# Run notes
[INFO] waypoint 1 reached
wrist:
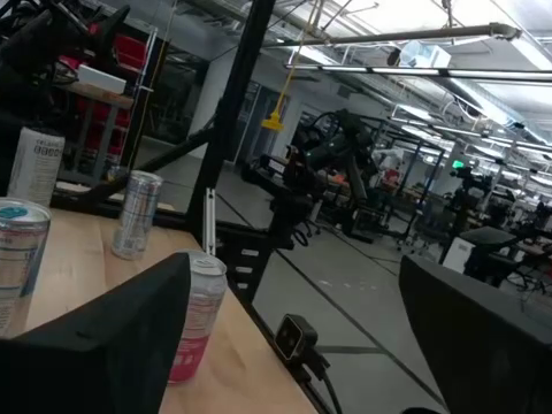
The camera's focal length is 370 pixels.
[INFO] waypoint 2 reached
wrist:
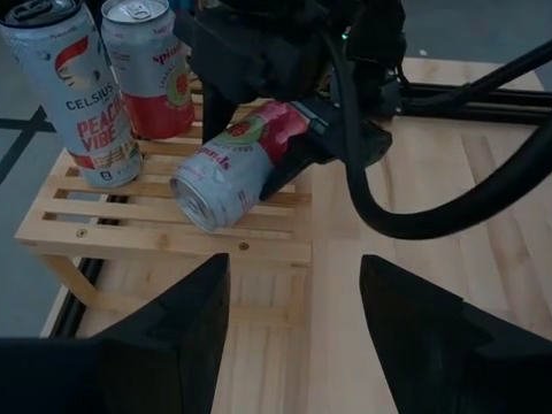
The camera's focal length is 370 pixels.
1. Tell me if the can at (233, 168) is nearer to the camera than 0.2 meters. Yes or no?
No.
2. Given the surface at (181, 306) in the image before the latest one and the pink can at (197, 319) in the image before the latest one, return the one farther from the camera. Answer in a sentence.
Of the surface at (181, 306) in the image before the latest one and the pink can at (197, 319) in the image before the latest one, the more distant from the viewpoint is the pink can at (197, 319) in the image before the latest one.
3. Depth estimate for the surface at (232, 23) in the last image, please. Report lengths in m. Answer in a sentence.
The depth at the surface at (232, 23) in the last image is 0.2 meters.
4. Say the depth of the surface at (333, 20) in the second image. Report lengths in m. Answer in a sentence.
The range from the camera to the surface at (333, 20) in the second image is 0.2 meters.
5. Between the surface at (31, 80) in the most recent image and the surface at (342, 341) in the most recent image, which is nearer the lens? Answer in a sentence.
Depth-wise, of the surface at (342, 341) in the most recent image and the surface at (31, 80) in the most recent image, the nearer is the surface at (31, 80) in the most recent image.
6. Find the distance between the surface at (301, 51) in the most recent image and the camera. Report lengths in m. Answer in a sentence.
The distance between the camera and the surface at (301, 51) in the most recent image comes out to 0.2 meters.
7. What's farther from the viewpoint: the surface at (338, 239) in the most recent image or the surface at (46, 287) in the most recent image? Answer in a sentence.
Ranking the surface at (338, 239) in the most recent image and the surface at (46, 287) in the most recent image by depth, the farther comes out as the surface at (46, 287) in the most recent image.
